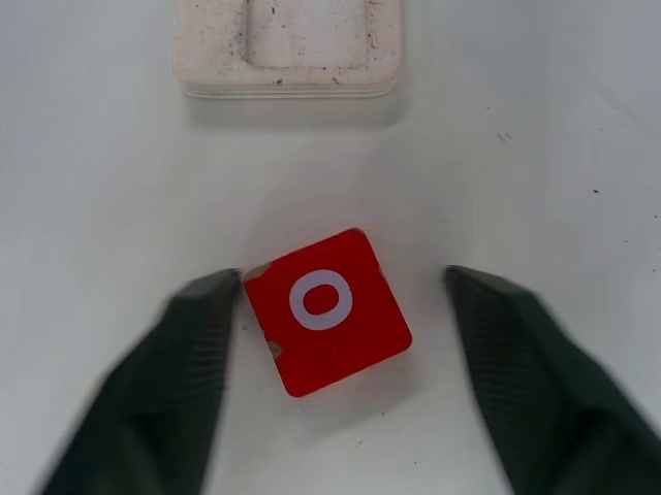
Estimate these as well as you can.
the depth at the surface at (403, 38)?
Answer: 10.6 centimetres
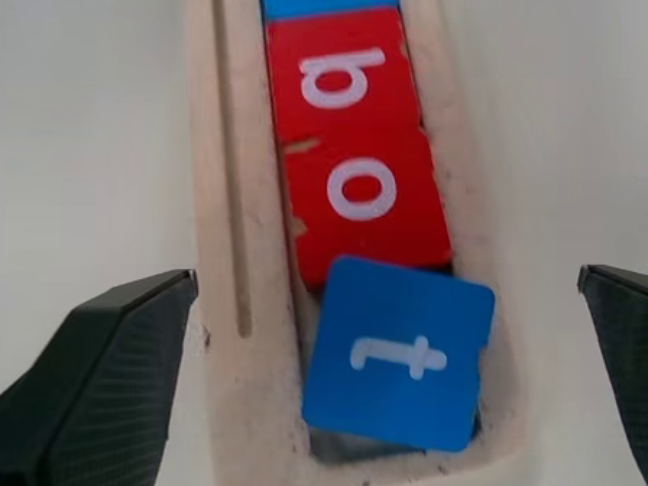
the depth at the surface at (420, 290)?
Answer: 10.1 centimetres
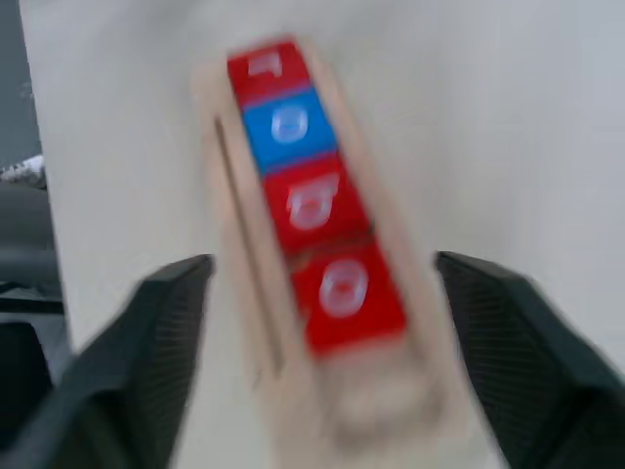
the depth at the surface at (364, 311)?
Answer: 11.6 centimetres
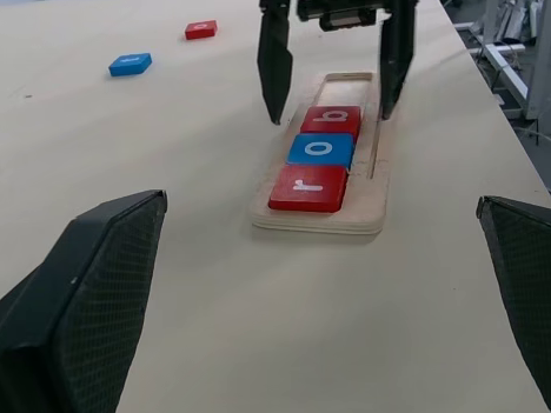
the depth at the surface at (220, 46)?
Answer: 43.4 centimetres
